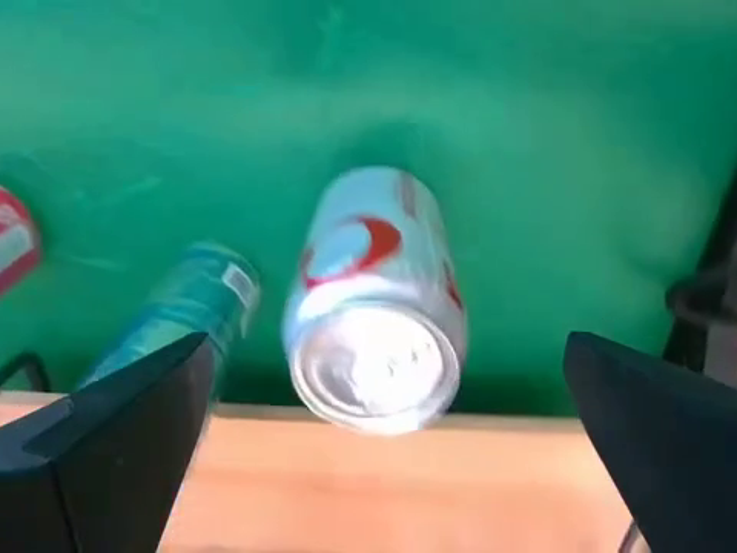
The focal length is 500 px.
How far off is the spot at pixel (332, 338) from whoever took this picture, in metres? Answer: The camera is 0.167m from the spot at pixel (332, 338).
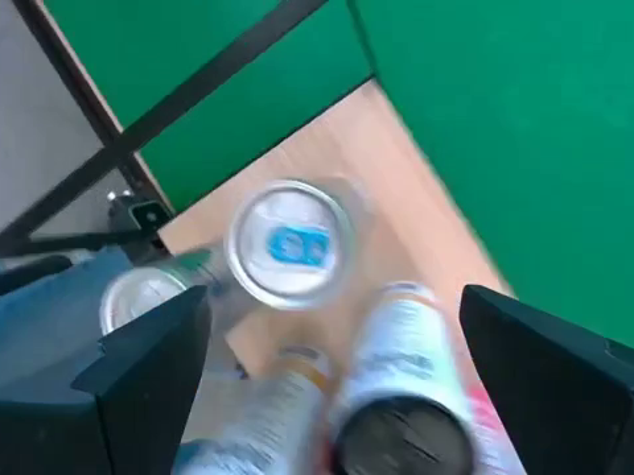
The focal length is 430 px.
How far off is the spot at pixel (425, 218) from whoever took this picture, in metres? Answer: The camera is 0.294m from the spot at pixel (425, 218).
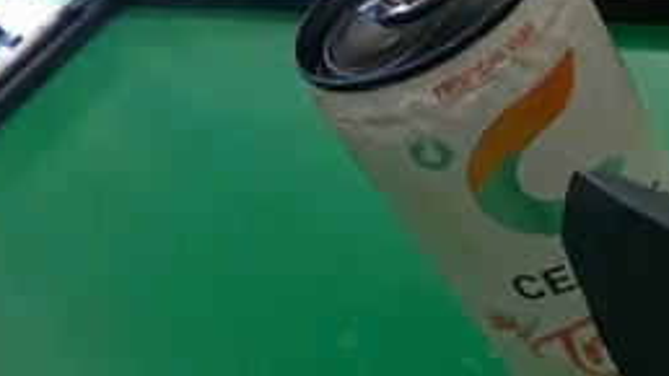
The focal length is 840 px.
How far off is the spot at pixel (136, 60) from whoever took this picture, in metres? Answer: The camera is 0.684m from the spot at pixel (136, 60).
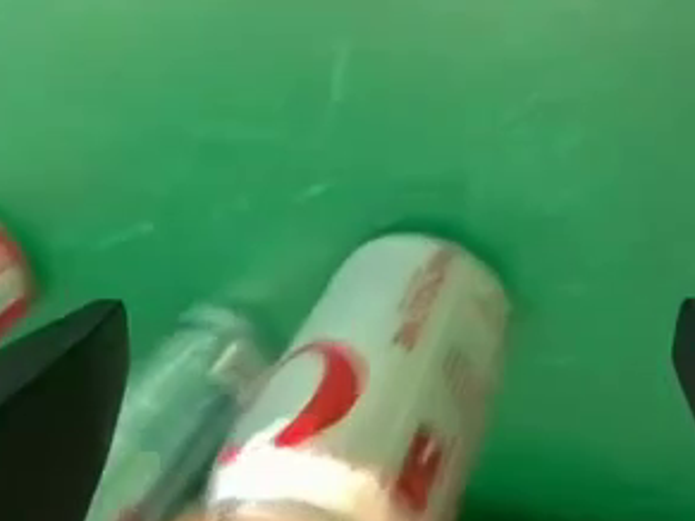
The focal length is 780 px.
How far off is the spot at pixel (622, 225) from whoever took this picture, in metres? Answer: The camera is 0.256m from the spot at pixel (622, 225).
